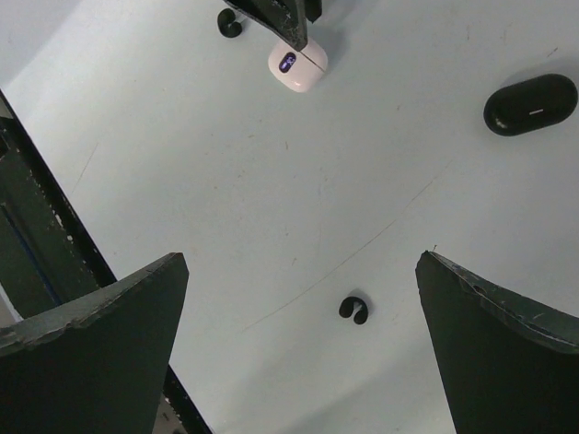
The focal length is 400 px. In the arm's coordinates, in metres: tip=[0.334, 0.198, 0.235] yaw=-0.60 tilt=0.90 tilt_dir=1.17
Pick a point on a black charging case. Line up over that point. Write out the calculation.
Black charging case: at (531, 102)
Going straight down, the gripper lands at: (360, 231)
Error right in the picture ≈ 0.134 m
Error up in the picture ≈ 0.103 m
Picture right, in the arm's axes = (cos(yaw), sin(yaw)) = (cos(-0.60), sin(-0.60)) = (0.825, -0.565)
Picture up, in the arm's axes = (-sin(yaw), cos(yaw)) = (0.565, 0.825)
Move = error right × picture right + error up × picture up = 0.134 × (0.825, -0.565) + 0.103 × (0.565, 0.825) = (0.169, 0.009) m
Target = tip + move = (0.334, 0.198) + (0.169, 0.009) = (0.503, 0.207) m
Distance to move = √(0.169² + 0.009²) = 0.169 m
Lined up before moving (within 0.02 m)? 0.169 ≥ 0.02, so no
